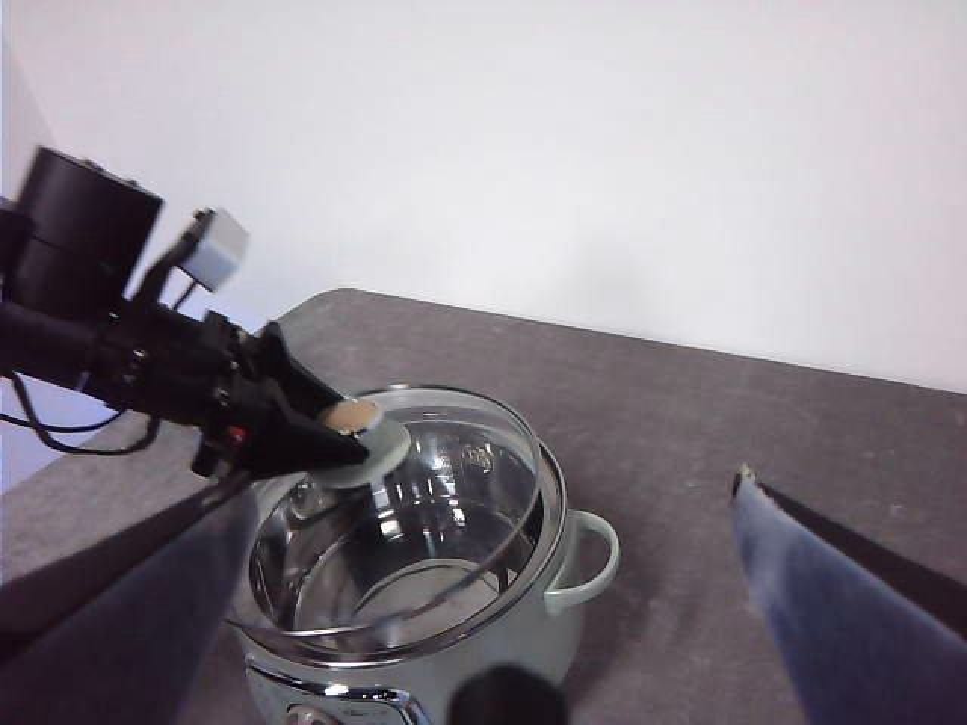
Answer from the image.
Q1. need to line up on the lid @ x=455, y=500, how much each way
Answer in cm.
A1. 3.1 left and 23.4 down

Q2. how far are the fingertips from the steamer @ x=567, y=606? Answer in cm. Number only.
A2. 31.3

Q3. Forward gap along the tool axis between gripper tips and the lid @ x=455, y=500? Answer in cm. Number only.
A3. 35.8

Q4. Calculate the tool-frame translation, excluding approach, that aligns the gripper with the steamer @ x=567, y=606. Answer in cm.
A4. 4.5 right and 21.9 down

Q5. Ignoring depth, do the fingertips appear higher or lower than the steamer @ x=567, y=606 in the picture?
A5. higher

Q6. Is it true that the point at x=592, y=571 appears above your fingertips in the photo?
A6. no

